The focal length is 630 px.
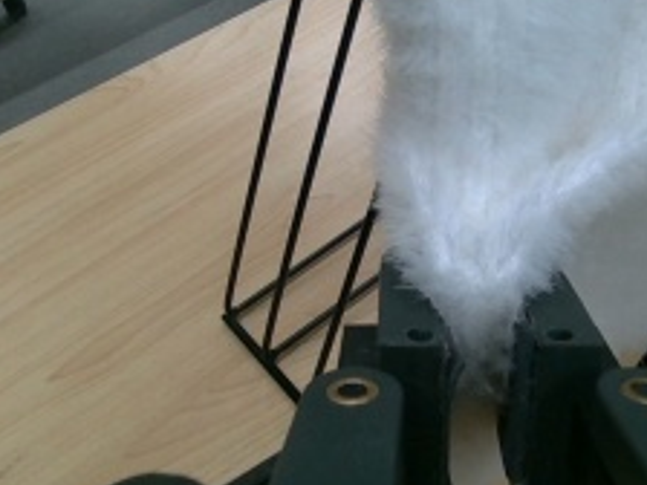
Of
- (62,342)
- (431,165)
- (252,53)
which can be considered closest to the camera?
(431,165)

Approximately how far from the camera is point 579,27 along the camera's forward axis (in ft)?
0.253

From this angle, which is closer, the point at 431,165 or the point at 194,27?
the point at 431,165

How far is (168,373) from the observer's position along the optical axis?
27.5 cm

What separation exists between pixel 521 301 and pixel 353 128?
0.952 feet

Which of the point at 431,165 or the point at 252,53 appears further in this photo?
the point at 252,53

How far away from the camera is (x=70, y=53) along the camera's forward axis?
1.549 meters

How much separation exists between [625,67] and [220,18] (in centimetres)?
161.0

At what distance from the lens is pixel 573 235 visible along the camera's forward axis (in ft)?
0.281

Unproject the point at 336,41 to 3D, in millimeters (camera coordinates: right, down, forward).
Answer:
(10, -134, 423)

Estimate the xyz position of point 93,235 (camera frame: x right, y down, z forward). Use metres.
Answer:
(-0.116, -0.003, 0.334)

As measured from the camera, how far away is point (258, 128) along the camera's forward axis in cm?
37.3

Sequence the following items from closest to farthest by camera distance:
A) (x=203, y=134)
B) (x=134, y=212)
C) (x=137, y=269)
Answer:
(x=137, y=269) < (x=134, y=212) < (x=203, y=134)

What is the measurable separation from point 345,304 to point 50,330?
0.448 ft

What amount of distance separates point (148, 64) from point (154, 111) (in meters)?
0.052

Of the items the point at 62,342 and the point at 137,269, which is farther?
the point at 137,269

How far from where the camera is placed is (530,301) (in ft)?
0.268

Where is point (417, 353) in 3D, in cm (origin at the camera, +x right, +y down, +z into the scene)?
(1.1, 1.3, 7.4)

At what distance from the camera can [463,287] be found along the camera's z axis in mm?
83

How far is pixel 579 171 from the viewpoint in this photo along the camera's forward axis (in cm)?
8.3

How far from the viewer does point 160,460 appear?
0.250m

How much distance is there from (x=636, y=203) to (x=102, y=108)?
37.5 cm

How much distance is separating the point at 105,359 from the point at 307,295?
0.092 m
